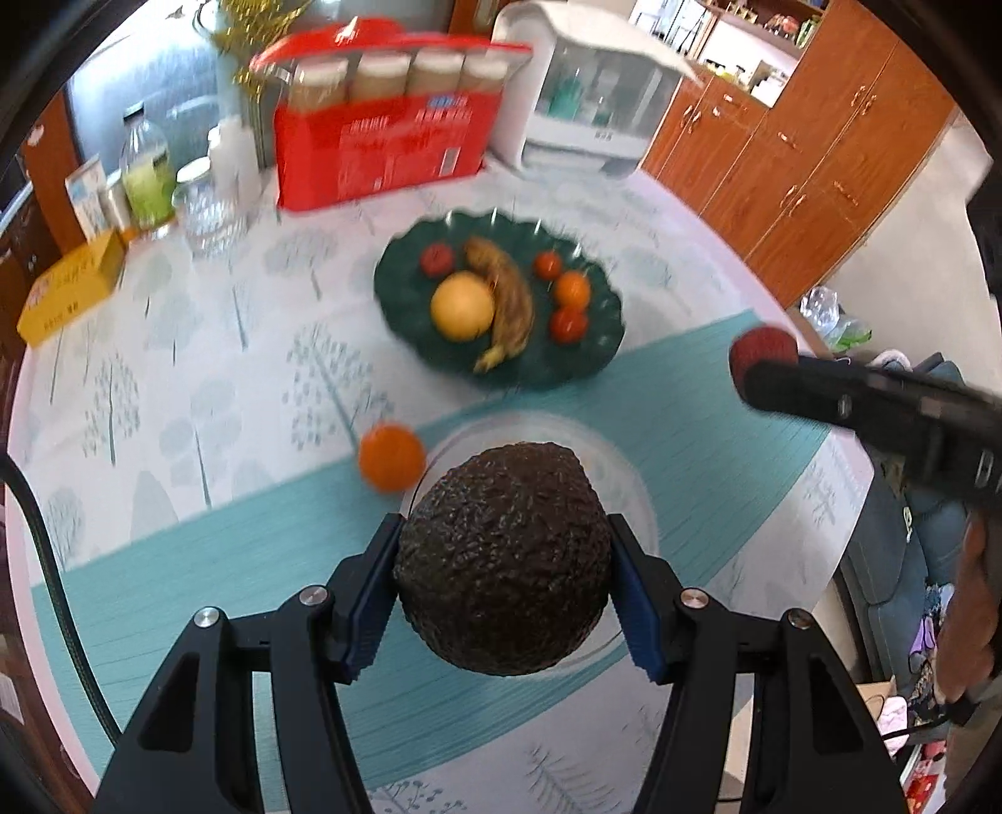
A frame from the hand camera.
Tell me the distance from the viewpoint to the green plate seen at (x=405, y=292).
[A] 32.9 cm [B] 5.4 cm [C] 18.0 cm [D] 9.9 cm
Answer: [A] 32.9 cm
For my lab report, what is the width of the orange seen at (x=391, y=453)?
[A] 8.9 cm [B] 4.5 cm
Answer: [B] 4.5 cm
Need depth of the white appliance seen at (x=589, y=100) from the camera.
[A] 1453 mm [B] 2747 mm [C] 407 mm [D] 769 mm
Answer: [C] 407 mm
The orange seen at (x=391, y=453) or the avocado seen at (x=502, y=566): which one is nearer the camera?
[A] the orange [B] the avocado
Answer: [B] the avocado
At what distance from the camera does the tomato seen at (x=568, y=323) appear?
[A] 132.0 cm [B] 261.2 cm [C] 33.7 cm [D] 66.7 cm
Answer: [C] 33.7 cm
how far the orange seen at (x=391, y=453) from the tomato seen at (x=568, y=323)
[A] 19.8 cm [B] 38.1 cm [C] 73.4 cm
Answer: [A] 19.8 cm
